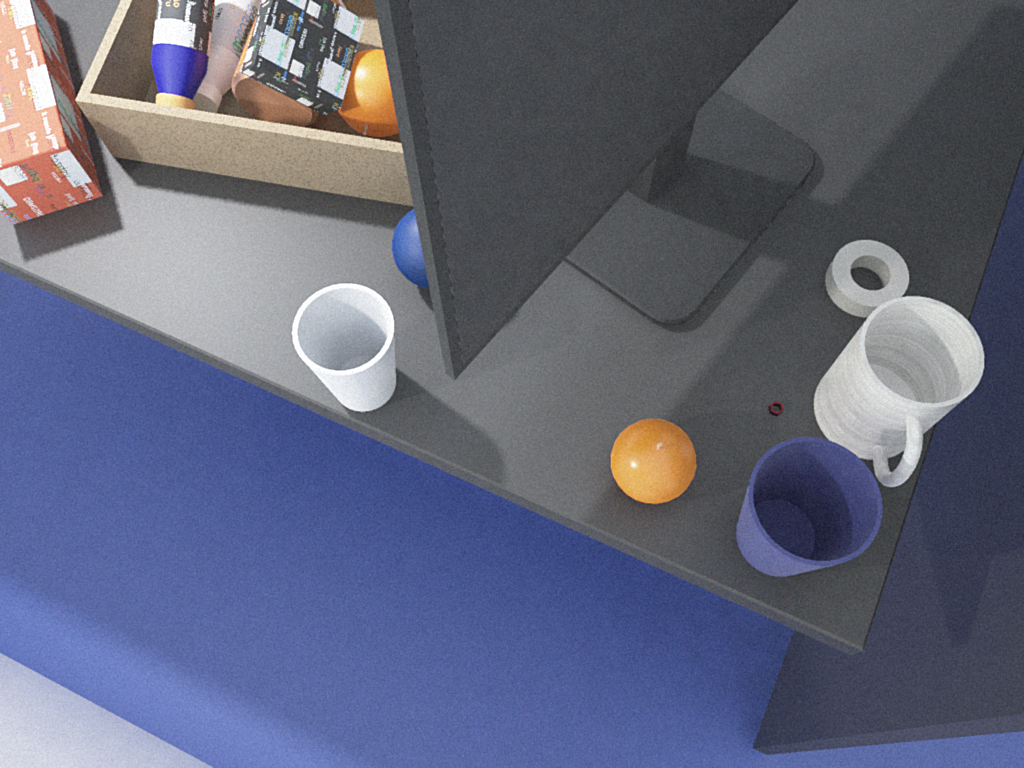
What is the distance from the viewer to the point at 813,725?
1.055 metres

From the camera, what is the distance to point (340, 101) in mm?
769

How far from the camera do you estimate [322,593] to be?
1.393 metres

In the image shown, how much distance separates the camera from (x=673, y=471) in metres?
0.668

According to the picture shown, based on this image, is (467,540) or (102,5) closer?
(102,5)

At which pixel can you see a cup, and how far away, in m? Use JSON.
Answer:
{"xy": [349, 343], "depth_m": 0.738}

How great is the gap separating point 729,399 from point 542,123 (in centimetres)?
32.6

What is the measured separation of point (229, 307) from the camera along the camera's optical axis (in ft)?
2.558

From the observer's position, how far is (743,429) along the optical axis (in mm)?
735

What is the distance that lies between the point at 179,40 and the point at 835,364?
0.576 m

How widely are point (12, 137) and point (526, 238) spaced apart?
454mm

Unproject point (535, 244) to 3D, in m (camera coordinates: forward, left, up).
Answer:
(0.604, -0.015, 0.088)

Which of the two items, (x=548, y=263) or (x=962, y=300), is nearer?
(x=548, y=263)

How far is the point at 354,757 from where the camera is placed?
1308 millimetres

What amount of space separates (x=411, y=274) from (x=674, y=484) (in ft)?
0.845

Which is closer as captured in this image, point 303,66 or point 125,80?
point 303,66

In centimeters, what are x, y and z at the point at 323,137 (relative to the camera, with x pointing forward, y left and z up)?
(75.1, 14.8, 19.3)

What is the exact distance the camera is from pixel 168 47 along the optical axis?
0.776 m
